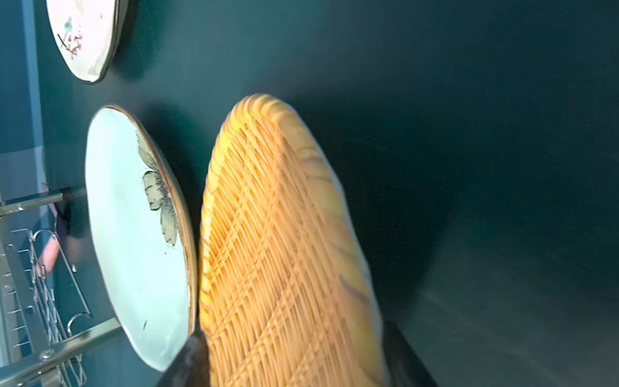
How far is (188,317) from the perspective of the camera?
25.6 centimetres

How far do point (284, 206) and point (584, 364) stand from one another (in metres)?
0.096

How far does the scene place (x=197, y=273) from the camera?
241 millimetres

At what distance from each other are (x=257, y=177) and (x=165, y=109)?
0.147m

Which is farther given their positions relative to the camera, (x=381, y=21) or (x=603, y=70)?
(x=381, y=21)

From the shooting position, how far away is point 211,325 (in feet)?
0.541

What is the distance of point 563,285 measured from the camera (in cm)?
11.1

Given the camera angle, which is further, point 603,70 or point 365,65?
point 365,65

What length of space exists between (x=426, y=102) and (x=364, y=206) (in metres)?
0.047

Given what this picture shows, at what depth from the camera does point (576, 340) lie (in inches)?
4.46

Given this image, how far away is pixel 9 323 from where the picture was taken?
0.609 m

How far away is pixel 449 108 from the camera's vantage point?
0.118 meters

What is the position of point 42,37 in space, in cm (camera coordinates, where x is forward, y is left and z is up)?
(42.3, 36.3, 19.8)

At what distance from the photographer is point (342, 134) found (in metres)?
0.147

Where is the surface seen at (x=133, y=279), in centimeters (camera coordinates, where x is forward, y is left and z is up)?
(32.3, 16.5, -7.3)

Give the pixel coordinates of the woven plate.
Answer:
(294, 292)

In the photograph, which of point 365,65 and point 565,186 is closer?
point 565,186

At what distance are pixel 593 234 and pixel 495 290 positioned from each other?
32mm
